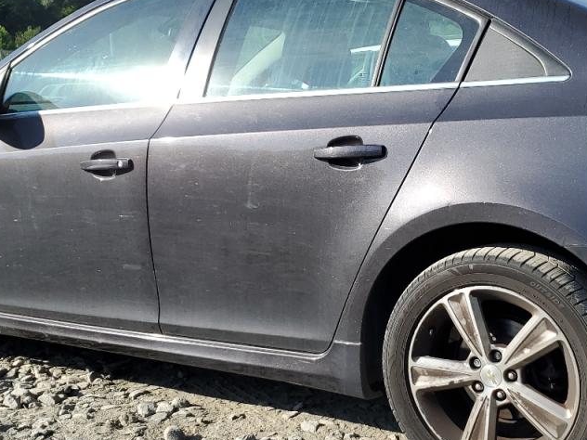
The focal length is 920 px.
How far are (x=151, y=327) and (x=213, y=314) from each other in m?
0.33

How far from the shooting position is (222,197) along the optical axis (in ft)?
11.0

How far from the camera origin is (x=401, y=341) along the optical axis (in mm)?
2972

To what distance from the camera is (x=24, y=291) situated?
13.3 feet

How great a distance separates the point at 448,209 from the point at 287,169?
63cm

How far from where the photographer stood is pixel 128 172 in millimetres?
3610

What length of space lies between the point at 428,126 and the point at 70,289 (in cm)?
175

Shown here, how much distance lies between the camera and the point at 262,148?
3268 millimetres

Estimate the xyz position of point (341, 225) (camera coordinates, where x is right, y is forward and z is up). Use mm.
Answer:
(161, 3067, -17)

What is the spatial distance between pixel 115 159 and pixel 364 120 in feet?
3.59

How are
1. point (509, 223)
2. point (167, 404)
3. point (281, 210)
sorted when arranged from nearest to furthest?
point (509, 223), point (281, 210), point (167, 404)

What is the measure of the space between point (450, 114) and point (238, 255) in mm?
939

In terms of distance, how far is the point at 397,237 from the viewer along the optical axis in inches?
116

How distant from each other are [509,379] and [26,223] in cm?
221

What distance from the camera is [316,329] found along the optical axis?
125 inches

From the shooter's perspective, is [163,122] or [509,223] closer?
[509,223]

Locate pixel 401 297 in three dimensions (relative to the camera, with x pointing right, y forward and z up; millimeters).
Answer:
(354, 2984, -254)

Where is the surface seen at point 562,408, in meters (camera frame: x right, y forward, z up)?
(0.81, 2.68, -0.57)

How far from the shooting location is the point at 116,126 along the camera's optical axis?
3719 mm

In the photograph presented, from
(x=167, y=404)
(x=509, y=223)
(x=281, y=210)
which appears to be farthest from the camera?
(x=167, y=404)

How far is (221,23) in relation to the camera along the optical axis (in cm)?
363

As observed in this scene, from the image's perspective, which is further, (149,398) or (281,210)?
(149,398)
